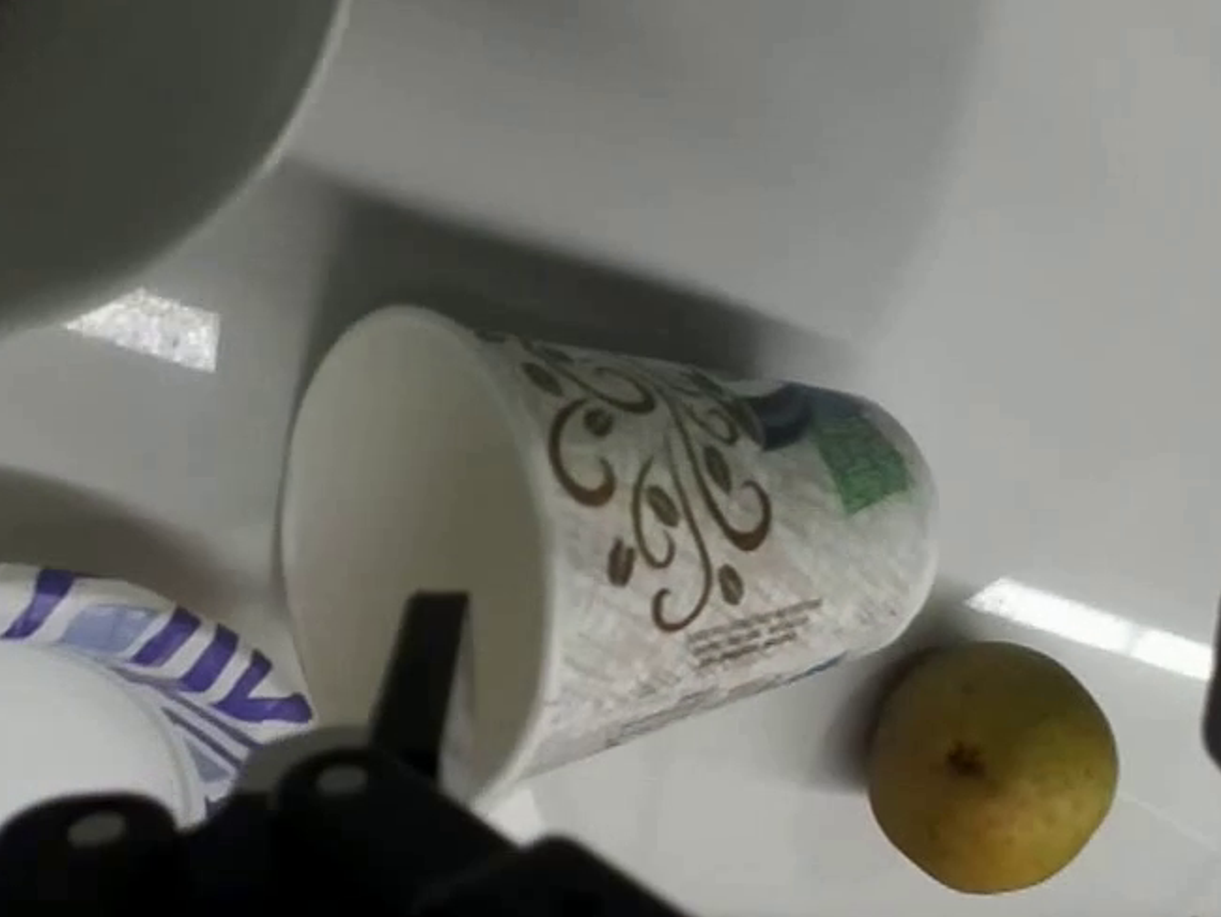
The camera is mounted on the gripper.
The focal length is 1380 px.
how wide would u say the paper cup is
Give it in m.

0.075 m

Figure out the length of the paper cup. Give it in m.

0.128 m

